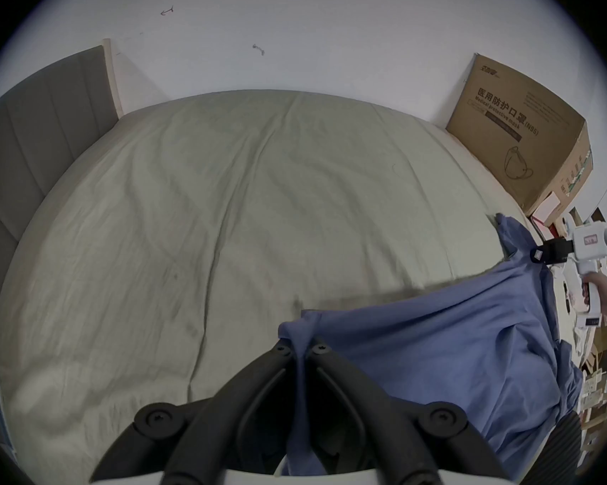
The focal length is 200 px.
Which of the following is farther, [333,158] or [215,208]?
[333,158]

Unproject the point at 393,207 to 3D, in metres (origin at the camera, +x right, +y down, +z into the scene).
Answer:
(0.120, -0.048, 0.251)

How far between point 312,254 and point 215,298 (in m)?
0.095

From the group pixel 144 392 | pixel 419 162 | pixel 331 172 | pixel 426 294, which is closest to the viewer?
pixel 144 392

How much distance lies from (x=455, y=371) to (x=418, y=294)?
9.4cm

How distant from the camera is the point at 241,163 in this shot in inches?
10.53

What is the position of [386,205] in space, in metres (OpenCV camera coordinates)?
(0.108, -0.049, 0.250)

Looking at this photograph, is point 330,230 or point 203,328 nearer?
point 203,328

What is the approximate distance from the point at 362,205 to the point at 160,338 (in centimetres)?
25.4

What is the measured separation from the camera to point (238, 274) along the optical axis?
0.548 ft

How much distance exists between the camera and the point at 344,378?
0.208 feet

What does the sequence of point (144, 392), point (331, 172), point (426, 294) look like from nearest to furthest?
point (144, 392), point (426, 294), point (331, 172)

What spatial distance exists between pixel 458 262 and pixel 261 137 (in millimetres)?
364

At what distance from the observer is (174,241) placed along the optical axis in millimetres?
177

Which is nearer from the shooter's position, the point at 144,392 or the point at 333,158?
the point at 144,392

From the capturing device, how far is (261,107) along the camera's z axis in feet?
1.463

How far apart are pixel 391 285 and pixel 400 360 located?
0.230 ft

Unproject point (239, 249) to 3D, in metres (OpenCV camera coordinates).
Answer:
(-0.060, 0.006, 0.182)

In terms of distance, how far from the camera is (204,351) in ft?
0.408

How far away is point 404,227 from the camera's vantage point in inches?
9.10

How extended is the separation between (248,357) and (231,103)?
612mm

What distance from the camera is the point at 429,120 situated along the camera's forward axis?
75.1 cm

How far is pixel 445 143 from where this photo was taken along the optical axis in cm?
55.9
